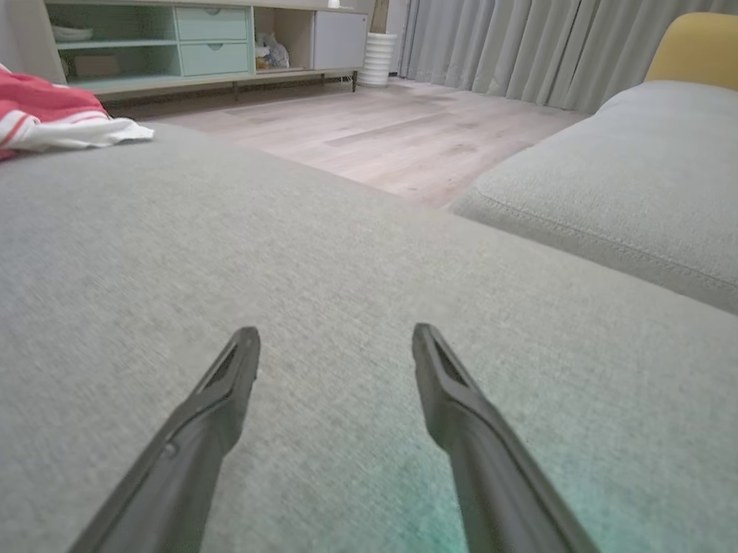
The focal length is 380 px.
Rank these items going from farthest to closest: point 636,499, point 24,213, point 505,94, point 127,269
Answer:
point 505,94
point 24,213
point 127,269
point 636,499

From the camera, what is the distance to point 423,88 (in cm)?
326.0

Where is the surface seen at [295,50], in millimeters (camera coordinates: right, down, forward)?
(-472, -1441, 2481)

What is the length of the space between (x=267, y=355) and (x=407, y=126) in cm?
218.3

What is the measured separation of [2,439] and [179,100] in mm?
2580

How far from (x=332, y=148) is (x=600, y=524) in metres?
1.717

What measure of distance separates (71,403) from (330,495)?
87 mm

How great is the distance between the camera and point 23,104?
0.325m

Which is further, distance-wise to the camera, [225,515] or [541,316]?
[541,316]

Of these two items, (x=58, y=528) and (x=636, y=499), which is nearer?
(x=58, y=528)

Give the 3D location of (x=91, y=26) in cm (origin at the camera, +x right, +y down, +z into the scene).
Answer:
(-127.1, -115.9, 166.6)

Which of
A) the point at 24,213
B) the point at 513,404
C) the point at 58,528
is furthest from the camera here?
the point at 24,213

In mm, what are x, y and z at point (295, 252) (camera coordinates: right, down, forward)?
(-39, -13, 199)

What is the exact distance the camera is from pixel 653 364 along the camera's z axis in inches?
6.29

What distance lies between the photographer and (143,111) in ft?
6.359

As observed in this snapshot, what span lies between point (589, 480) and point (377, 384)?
67 millimetres

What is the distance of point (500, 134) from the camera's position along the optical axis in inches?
86.24

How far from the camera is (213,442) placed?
70 mm

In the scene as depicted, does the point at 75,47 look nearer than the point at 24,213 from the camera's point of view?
No

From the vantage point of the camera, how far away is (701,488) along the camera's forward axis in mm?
112

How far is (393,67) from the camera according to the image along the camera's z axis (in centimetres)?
369.4

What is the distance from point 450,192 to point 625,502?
1352 mm

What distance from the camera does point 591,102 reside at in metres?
2.995
